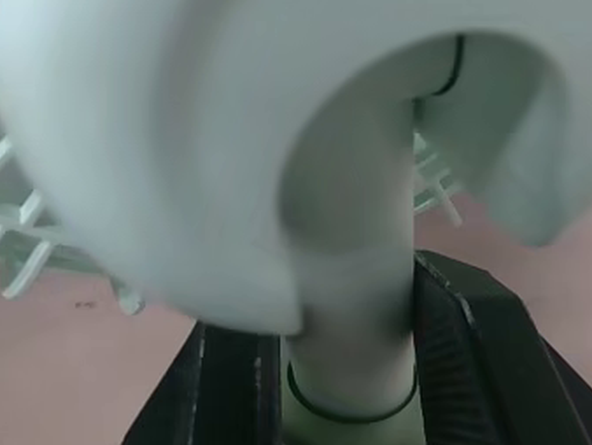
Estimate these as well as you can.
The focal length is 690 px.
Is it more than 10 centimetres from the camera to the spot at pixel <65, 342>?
yep
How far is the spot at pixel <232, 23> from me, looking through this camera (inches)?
2.1 inches
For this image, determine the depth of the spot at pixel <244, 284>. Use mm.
64 millimetres
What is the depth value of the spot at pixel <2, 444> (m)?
0.218 metres
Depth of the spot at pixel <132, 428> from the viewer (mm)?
66 millimetres
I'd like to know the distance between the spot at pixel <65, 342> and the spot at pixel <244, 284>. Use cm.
19.4 centimetres
